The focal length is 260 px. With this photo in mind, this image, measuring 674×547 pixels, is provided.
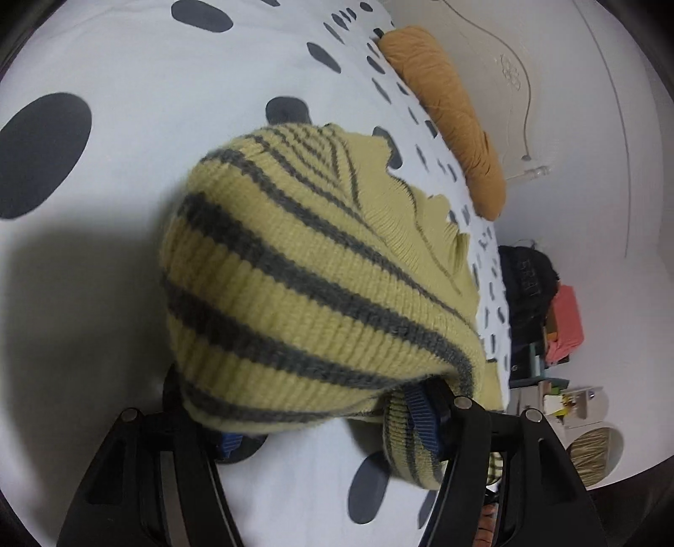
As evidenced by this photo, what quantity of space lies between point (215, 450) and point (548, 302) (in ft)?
6.63

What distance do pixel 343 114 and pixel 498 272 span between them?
1.12m

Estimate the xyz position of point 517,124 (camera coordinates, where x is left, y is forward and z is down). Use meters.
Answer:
(-1.314, 1.229, -1.125)

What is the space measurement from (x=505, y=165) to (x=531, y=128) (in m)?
0.39

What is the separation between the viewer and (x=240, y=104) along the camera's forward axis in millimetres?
164

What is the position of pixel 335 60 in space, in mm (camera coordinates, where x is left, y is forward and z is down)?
(-5, 316, -372)

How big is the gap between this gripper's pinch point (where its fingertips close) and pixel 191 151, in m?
0.15

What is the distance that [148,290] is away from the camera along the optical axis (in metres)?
0.10

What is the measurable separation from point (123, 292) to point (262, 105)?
188 millimetres

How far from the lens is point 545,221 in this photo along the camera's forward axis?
5.392 ft

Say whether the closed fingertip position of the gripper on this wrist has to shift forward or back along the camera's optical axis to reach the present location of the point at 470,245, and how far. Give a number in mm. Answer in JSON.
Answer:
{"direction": "forward", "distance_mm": 547}

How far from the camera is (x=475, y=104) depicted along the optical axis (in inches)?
49.74

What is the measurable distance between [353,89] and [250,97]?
24.1cm

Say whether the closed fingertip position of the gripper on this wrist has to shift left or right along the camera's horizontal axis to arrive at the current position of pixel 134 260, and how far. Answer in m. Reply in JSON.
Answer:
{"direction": "left", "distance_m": 0.095}

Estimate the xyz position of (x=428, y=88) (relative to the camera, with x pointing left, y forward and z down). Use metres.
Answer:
(-0.355, 0.717, -0.720)

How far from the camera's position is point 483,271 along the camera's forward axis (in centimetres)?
75.8

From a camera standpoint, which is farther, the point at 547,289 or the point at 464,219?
the point at 547,289

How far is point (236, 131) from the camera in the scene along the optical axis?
0.16m

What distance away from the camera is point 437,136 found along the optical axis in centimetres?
76.9

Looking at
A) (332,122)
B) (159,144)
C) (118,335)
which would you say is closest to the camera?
(118,335)

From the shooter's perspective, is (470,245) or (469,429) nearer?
(469,429)

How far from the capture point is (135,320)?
93 millimetres

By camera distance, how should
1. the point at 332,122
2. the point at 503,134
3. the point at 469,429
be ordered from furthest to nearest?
the point at 503,134
the point at 332,122
the point at 469,429

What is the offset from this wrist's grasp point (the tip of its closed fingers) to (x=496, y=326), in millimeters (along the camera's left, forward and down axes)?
(-587, 660, 125)

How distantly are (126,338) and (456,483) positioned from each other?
0.13 meters

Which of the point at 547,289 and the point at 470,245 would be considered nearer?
the point at 470,245

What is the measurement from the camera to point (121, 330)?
0.09 m
